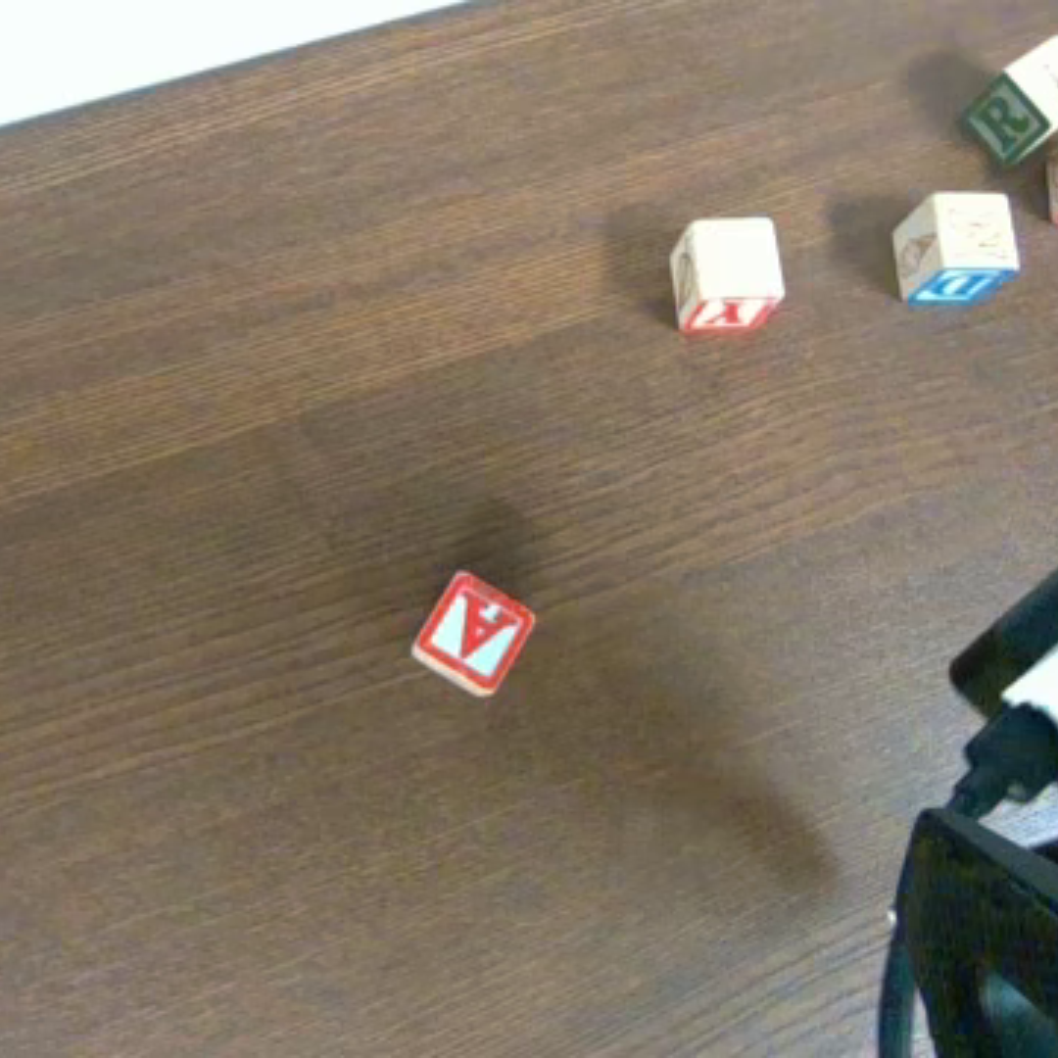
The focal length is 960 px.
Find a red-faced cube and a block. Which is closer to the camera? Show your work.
Red-faced cube: at (474, 636), depth ≈ 30.9 cm
Block: at (727, 274), depth ≈ 34.3 cm
Compare the depths: 30.9 < 34.3
Answer: red-faced cube
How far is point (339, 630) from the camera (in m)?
0.34
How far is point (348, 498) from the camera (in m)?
0.35
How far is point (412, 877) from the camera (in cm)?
32.0
